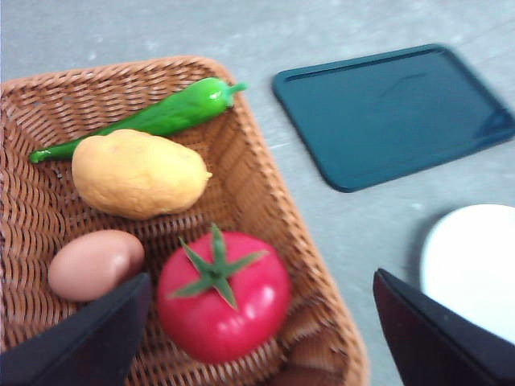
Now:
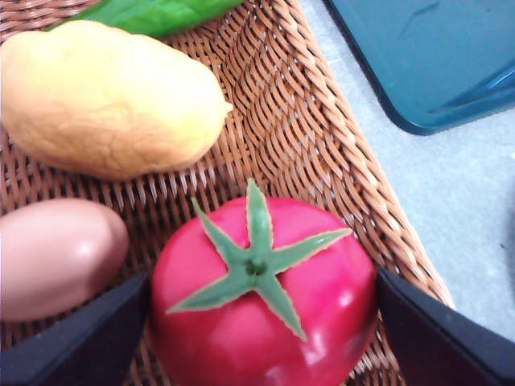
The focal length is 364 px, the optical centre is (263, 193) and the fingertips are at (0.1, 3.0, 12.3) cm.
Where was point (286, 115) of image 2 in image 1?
[246, 180]
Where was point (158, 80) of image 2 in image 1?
[166, 161]
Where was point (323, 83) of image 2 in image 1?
[264, 161]
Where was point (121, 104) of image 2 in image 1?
[145, 175]
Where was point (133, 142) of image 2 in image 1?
[150, 195]
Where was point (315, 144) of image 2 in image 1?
[261, 197]
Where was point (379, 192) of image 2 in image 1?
[295, 224]
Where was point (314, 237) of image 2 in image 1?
[248, 256]
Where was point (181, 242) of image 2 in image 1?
[174, 260]
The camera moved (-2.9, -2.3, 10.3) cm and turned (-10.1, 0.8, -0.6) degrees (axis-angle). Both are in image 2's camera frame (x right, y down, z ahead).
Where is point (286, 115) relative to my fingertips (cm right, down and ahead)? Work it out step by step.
In image 1: (246, 180)
Lens distortion: small
With the camera's turn undone = (246, 180) rotated by (10.1, -0.8, 0.6) degrees = (241, 114)
Disparity in x = 241 - 286 = -45 px
Pixels from centre = 241 - 263 = -22 px
Depth = (focal length × move right - pixels from centre × move ahead) / disparity = (364 × (-2.9) - (-22) × 10.3) / (-45) = (-1055.6 - (-226.6)) / (-45) = -829 / (-45) = 18.4 cm
Right of the camera = (x - centre x) × depth / focal length = (286 - 263) × 18.4 / 364 = 1.2 cm
Down from the camera = (y - centre y) × depth / focal length = (115 - 193) × 18.4 / 364 = -3.9 cm
From the fingertips = (right, down, depth) - fingertips = (1.2, -3.9, 18.4) - (0.1, 3.0, 12.3) = (1.1, -6.9, 6.1) cm
If I closed now, would that point be between the fingertips? no
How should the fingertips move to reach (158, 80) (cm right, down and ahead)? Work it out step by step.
In image 1: (166, 161)
Lens distortion: small
With the camera's turn undone = (166, 161) rotated by (10.1, -0.8, 0.6) degrees = (158, 93)
Disparity in y = 93 - 80 = 13 px
Pixels from centre = 93 - 193 = -100 px
Depth = (focal length × move down - pixels from centre × move ahead) / disparity = (364 × (-2.3) - (-100) × 10.3) / 13 = (-837.2 - (-1030)) / 13 = 192.8 / 13 = 14.8 cm
Right of the camera = (x - centre x) × depth / focal length = (158 - 263) × 14.8 / 364 = -4.3 cm
Down from the camera = (y - centre y) × depth / focal length = (80 - 193) × 14.8 / 364 = -4.6 cm
From the fingertips = (right, down, depth) - fingertips = (-4.3, -4.6, 14.8) - (0.1, 3.0, 12.3) = (-4.4, -7.6, 2.5) cm
If I closed now, would that point be between the fingertips? no
